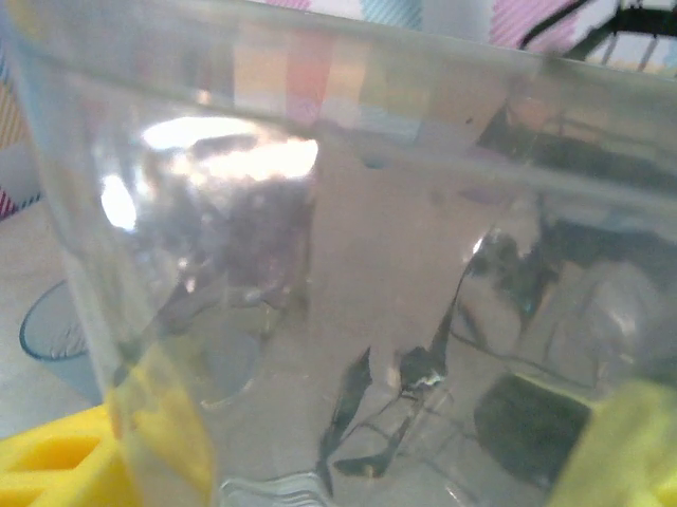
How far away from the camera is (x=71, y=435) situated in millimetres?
70

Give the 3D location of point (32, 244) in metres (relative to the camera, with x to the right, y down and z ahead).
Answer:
(-0.425, -0.015, 0.580)

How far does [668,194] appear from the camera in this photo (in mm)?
301

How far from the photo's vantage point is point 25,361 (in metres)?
0.432

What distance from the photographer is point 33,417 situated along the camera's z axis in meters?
0.384

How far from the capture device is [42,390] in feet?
1.329

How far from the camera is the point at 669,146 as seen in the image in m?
0.312

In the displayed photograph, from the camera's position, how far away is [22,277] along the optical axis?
0.531 m

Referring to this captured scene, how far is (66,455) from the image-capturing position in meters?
0.065

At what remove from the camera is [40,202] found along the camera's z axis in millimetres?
661

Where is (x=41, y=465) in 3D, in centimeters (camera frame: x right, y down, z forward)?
(-4.4, 3.2, 6.3)

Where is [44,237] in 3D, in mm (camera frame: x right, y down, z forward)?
(-414, -26, 590)
